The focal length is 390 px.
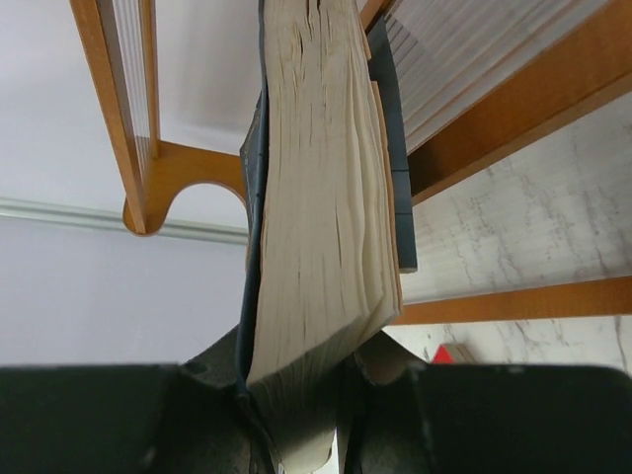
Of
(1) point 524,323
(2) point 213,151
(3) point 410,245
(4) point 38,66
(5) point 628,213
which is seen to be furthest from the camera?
(2) point 213,151

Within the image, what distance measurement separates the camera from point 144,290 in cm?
72.8

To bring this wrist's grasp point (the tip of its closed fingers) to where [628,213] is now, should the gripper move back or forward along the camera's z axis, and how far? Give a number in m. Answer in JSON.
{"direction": "forward", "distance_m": 0.080}

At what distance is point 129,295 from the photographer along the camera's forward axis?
2.353 ft

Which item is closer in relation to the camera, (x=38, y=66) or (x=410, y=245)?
(x=410, y=245)

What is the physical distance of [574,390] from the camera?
0.033m

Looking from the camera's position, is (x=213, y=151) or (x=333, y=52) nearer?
(x=333, y=52)

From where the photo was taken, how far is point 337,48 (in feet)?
0.331

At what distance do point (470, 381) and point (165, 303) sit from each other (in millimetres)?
770

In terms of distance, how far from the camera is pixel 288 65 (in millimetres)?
99

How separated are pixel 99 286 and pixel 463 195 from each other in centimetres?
64.6

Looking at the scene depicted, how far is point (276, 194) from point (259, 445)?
0.050m

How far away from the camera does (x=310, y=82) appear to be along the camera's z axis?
97 mm

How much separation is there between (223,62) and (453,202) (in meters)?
0.258

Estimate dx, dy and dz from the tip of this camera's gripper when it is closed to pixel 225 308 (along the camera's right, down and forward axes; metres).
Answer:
(-0.175, 0.121, 0.622)

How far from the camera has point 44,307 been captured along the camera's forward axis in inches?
26.19

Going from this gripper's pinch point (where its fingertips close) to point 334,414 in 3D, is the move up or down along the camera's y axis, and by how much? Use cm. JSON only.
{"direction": "down", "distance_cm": 1.9}

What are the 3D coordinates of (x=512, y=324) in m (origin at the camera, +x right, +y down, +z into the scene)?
(0.155, 0.068, 0.300)

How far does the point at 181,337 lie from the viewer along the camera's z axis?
72.9 cm

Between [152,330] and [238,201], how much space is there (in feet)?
0.960

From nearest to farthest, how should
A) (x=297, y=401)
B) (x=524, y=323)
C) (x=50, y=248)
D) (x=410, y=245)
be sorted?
(x=297, y=401), (x=410, y=245), (x=524, y=323), (x=50, y=248)

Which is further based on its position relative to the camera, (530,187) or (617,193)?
(530,187)

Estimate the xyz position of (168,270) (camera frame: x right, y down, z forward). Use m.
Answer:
(-0.284, 0.063, 0.752)

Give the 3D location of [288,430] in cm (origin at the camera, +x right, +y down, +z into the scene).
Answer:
(-0.5, 4.2, 8.4)

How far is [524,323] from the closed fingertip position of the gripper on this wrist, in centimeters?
21.7

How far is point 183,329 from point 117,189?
0.285m

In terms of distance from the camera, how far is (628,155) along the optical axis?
0.232 meters
